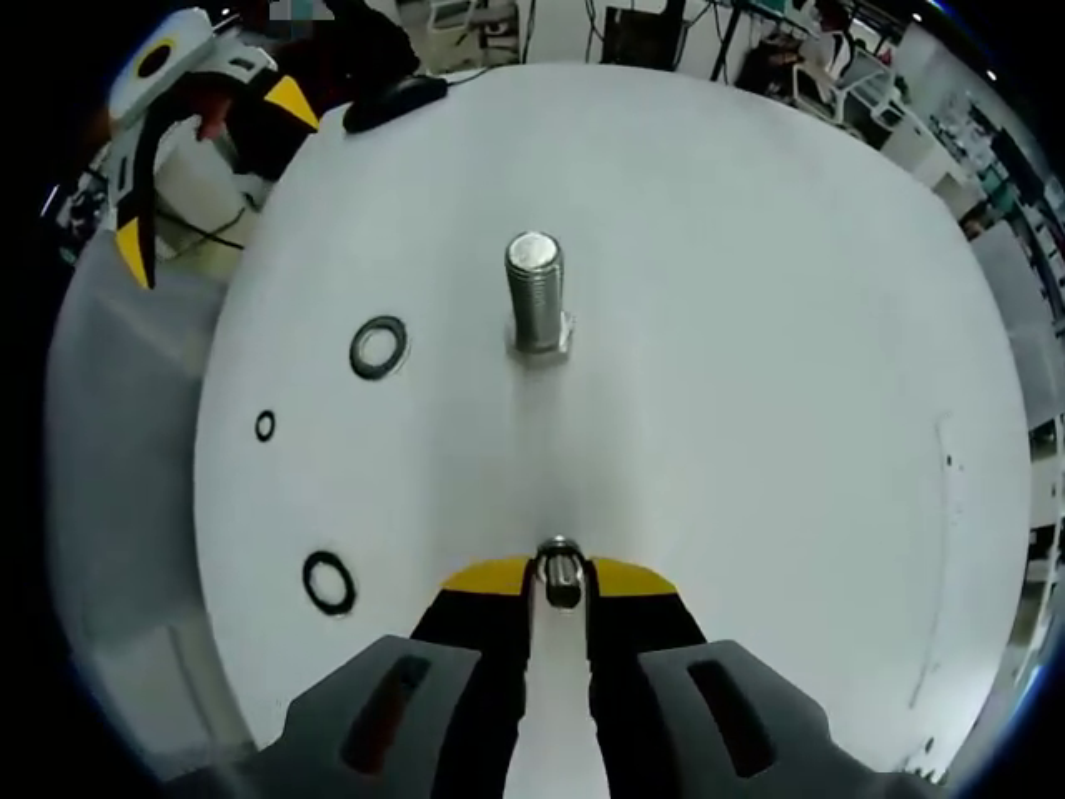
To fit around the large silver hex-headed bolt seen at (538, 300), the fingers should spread 1.8 cm.
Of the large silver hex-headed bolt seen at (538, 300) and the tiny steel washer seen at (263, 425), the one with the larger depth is the tiny steel washer.
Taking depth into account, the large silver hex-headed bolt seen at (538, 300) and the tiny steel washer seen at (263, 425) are 17.1 cm apart.
